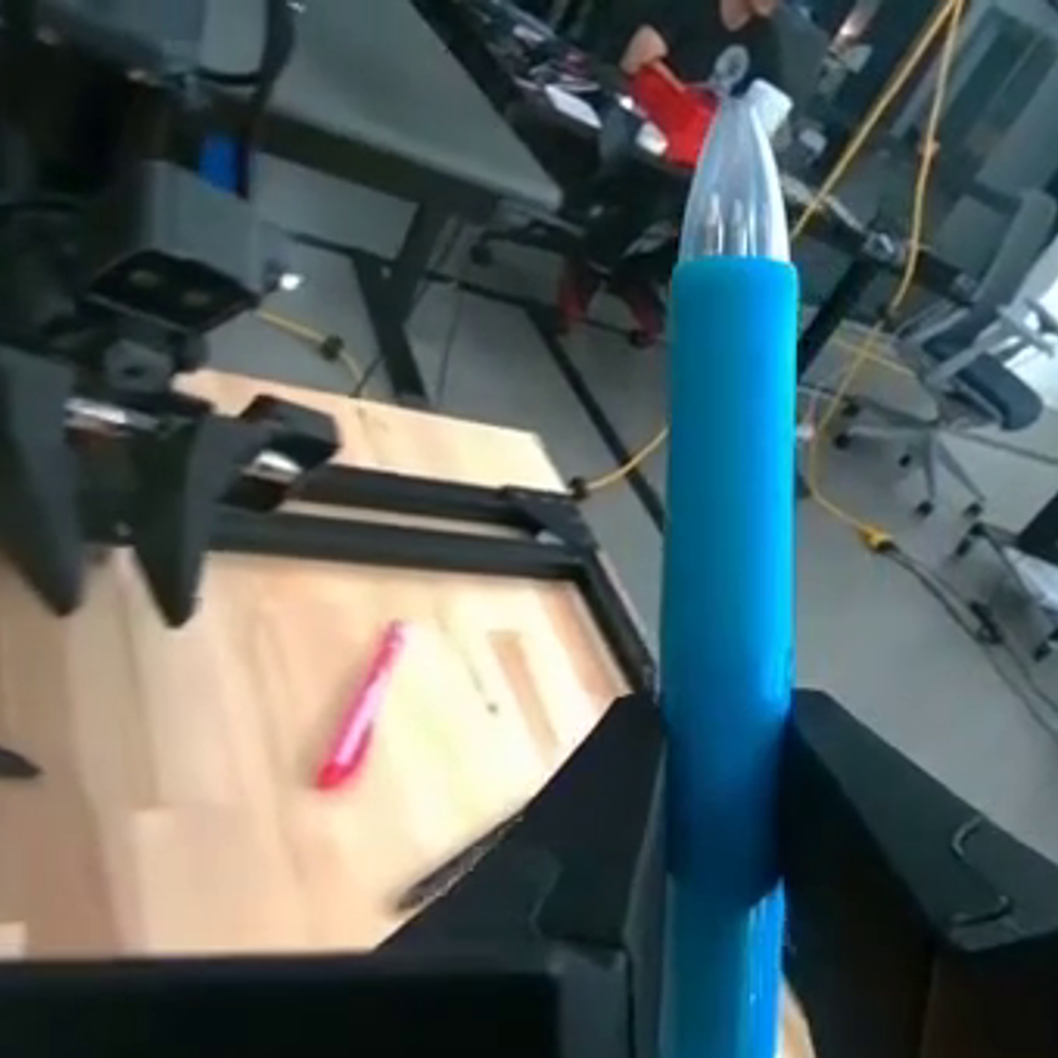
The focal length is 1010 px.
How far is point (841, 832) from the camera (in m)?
0.08
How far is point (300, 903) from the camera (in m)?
0.44
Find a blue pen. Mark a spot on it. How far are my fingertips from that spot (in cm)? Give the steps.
Where the fingertips would meet: at (713, 733), depth ≈ 10.9 cm
Blue pen: at (732, 315), depth ≈ 9.5 cm
Forward = object depth − fingertip depth = 9.5 − 10.9 = -1.4 cm
Right of the fingertips ≈ 0.0 cm
Down from the fingertips ≈ -4.2 cm
Total distance = √(forward² + right² + down²) = √((-1.4)² + 0.0² + (-4.2)²) = 4.4 cm
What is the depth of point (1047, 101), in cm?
477.0
